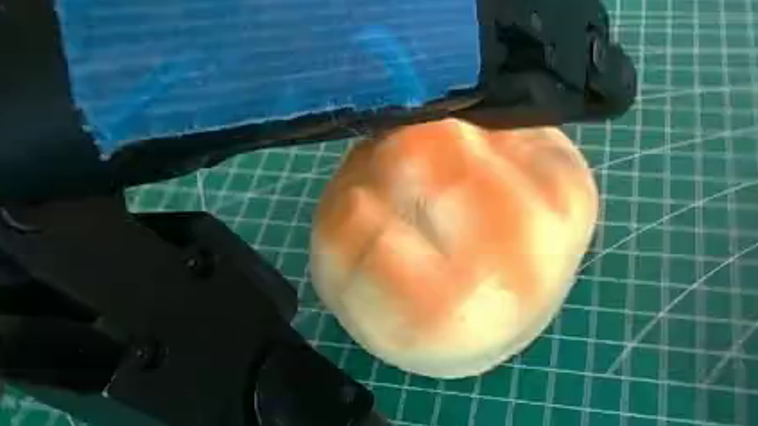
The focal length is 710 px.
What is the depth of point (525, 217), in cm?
16.5
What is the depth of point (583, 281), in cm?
20.1
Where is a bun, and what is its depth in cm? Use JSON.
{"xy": [452, 240], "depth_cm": 16.0}
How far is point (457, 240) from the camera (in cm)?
16.0
